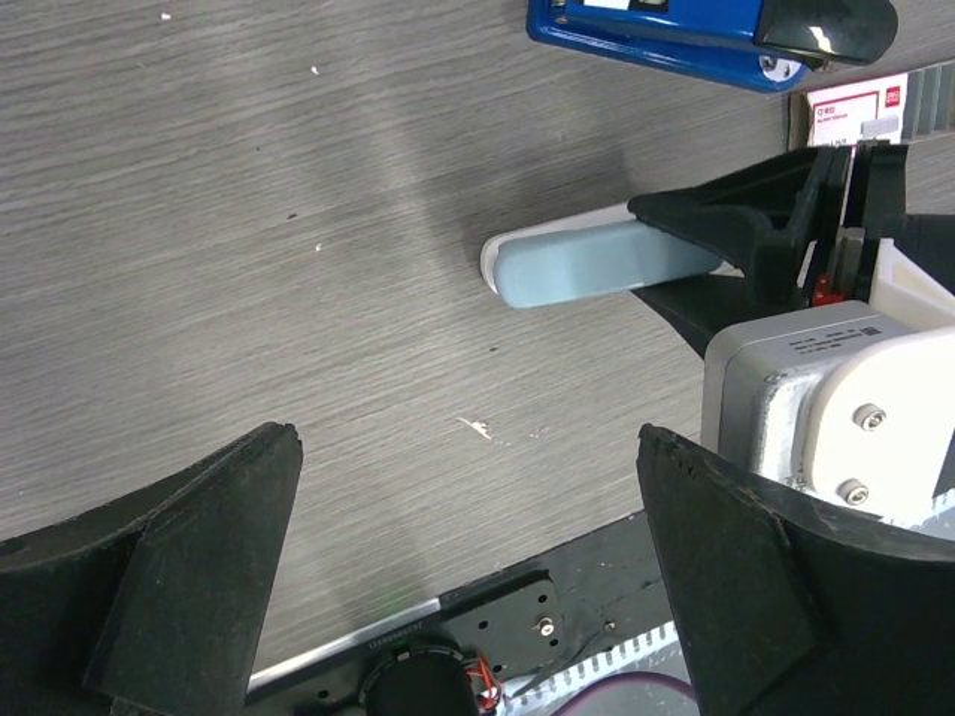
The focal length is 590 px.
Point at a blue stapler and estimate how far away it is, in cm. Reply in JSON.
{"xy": [757, 45], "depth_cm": 24.0}
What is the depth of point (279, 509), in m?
0.134
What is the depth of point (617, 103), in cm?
28.2
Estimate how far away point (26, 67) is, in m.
0.212
